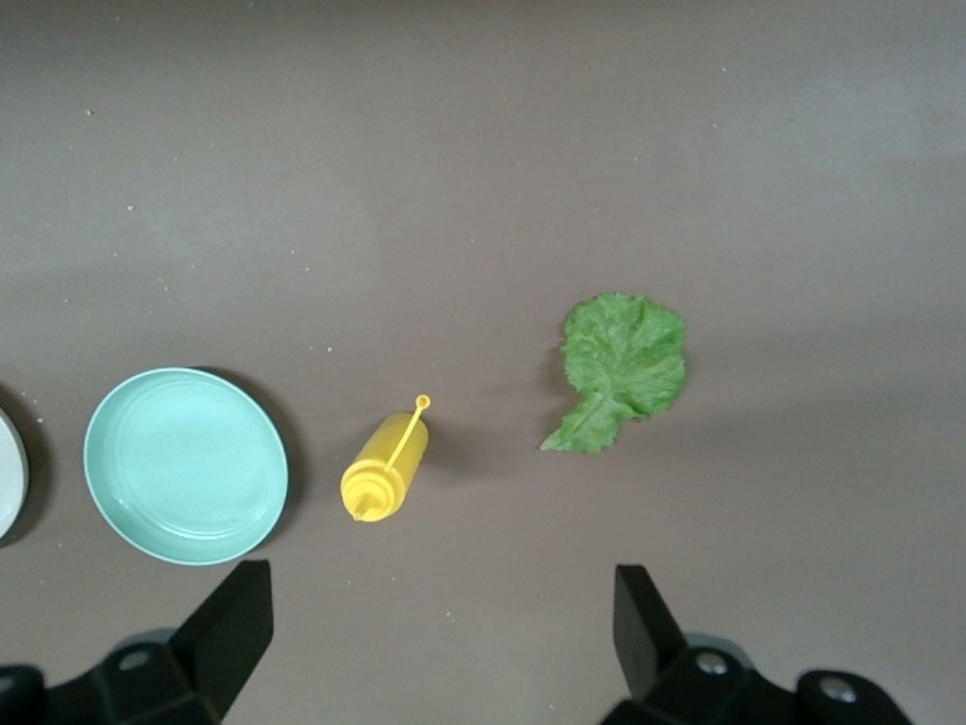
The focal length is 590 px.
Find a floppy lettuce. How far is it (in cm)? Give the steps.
Position in the image: (622, 348)
Opposite edges: (606, 446), (635, 296)
Span in pixels = √((635 - 606)² + (446 - 296)²) = 153 px
Actual span ≈ 14.1 cm
Distance from the camera = focal length · actual span / span in pixels = 590 · 14.1 / 153 = 54.4 cm
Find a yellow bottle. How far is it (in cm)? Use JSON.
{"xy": [378, 479], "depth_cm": 41.6}
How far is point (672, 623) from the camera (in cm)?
12.0
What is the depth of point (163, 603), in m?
0.61
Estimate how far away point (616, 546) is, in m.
0.58
